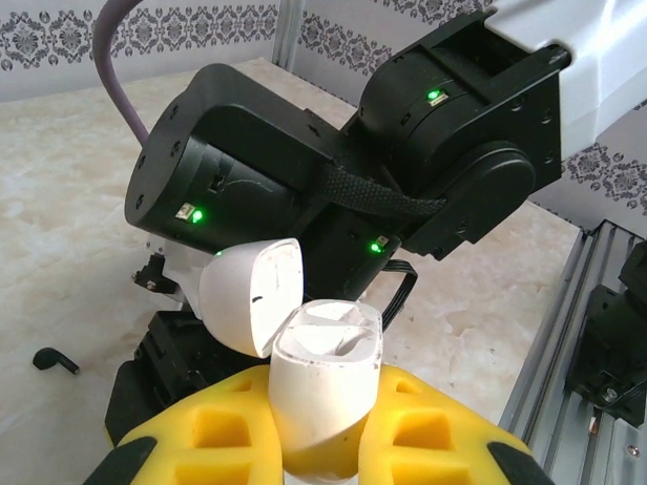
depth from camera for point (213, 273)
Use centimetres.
8.3 cm
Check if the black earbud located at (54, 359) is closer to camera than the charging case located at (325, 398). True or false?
false
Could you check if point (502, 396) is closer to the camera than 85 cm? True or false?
true
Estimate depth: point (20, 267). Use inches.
14.3 in
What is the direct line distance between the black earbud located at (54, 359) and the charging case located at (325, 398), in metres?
0.314 m
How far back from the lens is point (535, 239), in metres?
0.604 m
